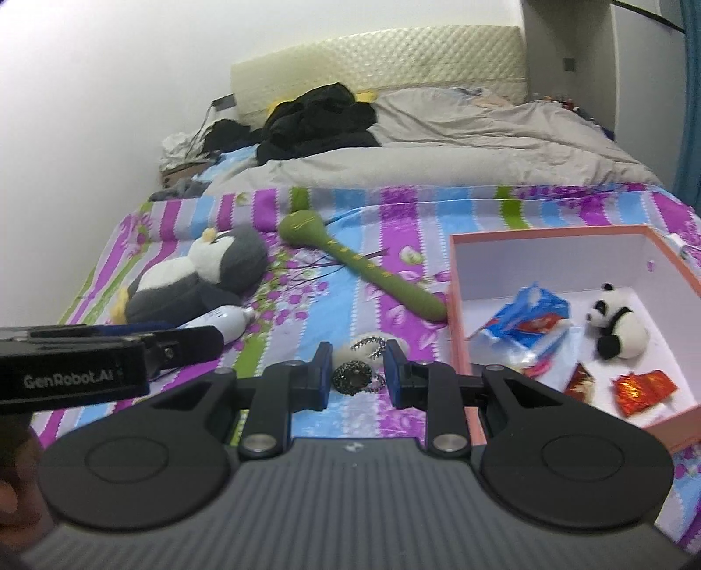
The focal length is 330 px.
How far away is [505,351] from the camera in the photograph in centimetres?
31.3

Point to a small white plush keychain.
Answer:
(373,347)

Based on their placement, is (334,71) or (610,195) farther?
(334,71)

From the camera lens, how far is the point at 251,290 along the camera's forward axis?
58.0cm

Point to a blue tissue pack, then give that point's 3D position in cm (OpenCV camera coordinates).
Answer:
(526, 320), at (20.3, 5.9, 34.7)

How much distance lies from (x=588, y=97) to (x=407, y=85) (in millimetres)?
1199

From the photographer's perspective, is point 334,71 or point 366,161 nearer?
point 366,161

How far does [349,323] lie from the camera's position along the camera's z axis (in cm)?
48.3

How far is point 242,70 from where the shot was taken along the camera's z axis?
66.58 inches

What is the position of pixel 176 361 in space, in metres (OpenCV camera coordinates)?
(-0.084, 0.042, 0.133)

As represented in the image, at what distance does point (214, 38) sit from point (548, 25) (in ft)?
7.08

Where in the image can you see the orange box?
(456, 307)

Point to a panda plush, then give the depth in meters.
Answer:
(618, 329), 0.310 meters

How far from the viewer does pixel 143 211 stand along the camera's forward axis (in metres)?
0.86

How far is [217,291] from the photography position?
533 mm

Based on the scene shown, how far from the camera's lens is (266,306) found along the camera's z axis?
21.55 inches

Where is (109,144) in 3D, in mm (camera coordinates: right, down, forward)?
(-1284, -662, 1238)

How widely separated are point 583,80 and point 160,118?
8.936 ft

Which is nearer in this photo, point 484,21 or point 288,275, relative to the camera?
point 288,275

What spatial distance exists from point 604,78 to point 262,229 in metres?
2.02

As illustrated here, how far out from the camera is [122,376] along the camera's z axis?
92 mm
